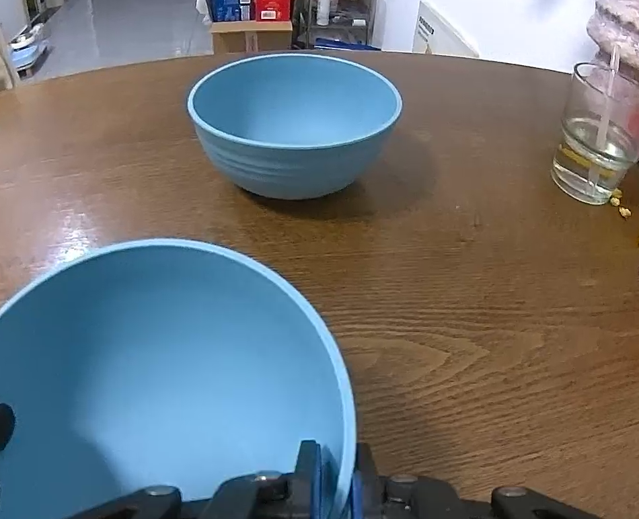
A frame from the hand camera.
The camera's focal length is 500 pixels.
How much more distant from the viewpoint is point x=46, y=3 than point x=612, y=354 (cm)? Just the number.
302.1
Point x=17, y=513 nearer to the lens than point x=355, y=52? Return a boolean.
true
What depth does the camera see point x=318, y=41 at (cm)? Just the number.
185.5
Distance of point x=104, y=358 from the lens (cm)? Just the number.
18.2
